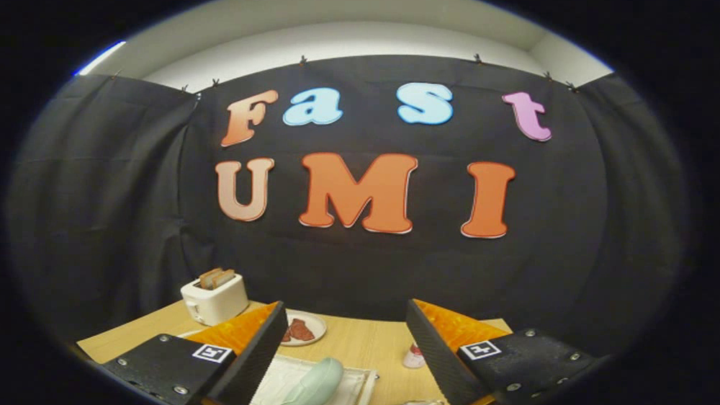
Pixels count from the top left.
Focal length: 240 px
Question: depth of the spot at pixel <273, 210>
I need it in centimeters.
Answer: 76.3 centimeters

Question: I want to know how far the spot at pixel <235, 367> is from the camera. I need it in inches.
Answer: 2.2 inches

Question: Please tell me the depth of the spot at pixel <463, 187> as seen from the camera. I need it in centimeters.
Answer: 64.8 centimeters

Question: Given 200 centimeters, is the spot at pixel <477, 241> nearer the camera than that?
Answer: yes

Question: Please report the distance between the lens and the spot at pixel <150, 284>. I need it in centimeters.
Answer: 65.9 centimeters

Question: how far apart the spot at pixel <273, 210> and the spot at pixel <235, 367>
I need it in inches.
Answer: 29.5 inches

